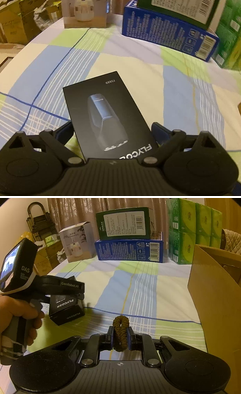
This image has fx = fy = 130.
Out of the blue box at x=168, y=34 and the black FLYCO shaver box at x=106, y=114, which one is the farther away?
the blue box
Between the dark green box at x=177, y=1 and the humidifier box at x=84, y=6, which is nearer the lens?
the dark green box
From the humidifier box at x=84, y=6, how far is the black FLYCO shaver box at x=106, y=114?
32.0 cm
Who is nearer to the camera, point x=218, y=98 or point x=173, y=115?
point x=173, y=115
